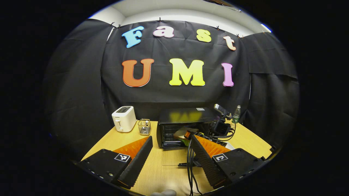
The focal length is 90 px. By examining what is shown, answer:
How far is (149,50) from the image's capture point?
63.5 centimetres

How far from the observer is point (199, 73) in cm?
72.7

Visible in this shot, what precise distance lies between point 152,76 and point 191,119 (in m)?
0.518

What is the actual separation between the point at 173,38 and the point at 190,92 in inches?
23.93

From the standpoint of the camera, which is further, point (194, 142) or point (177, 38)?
point (177, 38)

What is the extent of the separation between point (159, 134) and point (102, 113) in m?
0.708

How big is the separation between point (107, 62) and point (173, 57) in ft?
2.149

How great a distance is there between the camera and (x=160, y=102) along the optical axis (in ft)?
2.422

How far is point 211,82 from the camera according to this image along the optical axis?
75.1 centimetres

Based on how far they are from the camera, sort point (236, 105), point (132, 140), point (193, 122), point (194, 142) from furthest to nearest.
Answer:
1. point (236, 105)
2. point (132, 140)
3. point (193, 122)
4. point (194, 142)

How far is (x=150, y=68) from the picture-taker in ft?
2.210

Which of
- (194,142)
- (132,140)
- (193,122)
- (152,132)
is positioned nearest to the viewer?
(194,142)

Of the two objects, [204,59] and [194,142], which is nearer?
[194,142]

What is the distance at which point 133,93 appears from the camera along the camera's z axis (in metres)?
0.696

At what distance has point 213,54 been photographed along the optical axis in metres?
0.699

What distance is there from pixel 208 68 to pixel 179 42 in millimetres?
399

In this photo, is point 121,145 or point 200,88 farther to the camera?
point 200,88

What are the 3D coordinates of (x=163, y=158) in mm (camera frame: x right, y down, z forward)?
(-49, 304, 318)

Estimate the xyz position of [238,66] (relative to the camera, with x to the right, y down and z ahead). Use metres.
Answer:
(0.723, -0.434, 0.705)

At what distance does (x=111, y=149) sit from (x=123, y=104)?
19.66 inches

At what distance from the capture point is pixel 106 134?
0.413 meters

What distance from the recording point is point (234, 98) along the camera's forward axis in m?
0.779

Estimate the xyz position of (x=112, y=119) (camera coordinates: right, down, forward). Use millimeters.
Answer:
(-650, 226, 734)
